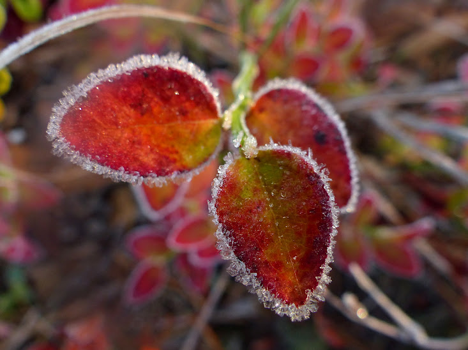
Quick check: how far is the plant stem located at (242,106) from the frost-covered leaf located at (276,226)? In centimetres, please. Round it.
2
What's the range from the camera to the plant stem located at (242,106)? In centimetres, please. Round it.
8
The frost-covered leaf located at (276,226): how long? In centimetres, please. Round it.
2
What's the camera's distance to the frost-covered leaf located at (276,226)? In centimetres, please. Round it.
6
